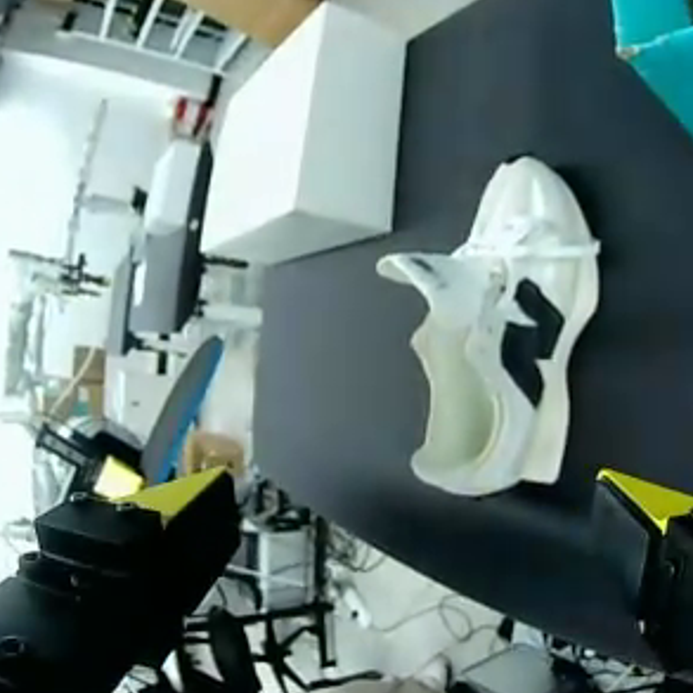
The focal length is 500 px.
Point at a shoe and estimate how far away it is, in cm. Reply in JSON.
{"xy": [497, 351], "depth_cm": 36.2}
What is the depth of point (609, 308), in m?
0.39
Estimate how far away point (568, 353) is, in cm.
40.5
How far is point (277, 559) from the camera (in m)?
1.83
